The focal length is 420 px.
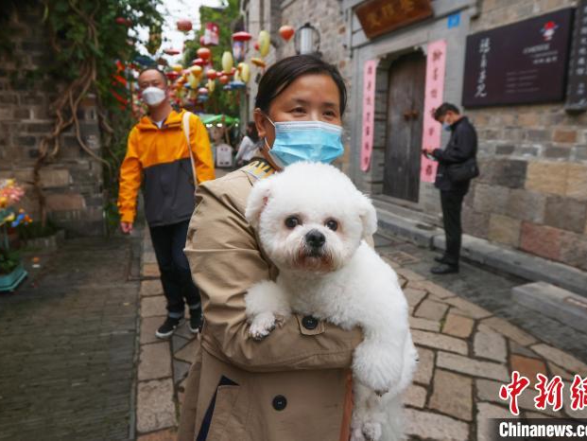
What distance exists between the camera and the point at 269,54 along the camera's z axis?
17365 millimetres

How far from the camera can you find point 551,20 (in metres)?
5.10

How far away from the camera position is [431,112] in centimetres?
724

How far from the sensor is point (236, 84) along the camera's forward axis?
19364 millimetres

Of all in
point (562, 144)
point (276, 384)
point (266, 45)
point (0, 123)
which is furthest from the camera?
point (266, 45)

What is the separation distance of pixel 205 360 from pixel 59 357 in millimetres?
2809

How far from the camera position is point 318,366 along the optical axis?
3.75 ft

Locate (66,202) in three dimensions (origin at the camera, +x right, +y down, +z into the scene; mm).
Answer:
(-3936, -321, 7198)

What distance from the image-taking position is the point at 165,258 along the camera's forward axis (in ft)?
11.6

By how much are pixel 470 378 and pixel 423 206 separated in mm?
4886

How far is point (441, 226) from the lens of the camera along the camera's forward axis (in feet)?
23.5

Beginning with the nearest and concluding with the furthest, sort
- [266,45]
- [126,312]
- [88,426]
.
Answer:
1. [88,426]
2. [126,312]
3. [266,45]

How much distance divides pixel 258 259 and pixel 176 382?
7.32 ft

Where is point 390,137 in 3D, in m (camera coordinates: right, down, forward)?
(2.13, -1.81, 9.13)

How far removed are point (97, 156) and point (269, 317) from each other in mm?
7147

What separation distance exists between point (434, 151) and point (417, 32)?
3326 mm

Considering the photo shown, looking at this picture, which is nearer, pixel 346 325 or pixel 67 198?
pixel 346 325

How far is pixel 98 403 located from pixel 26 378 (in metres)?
0.74

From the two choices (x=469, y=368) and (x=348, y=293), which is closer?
(x=348, y=293)

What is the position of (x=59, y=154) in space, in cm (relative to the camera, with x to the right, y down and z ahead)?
(-399, -112, 706)

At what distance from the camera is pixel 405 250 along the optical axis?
6694mm

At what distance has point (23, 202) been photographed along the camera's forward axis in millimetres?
6884

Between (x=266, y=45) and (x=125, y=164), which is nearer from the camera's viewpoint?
(x=125, y=164)
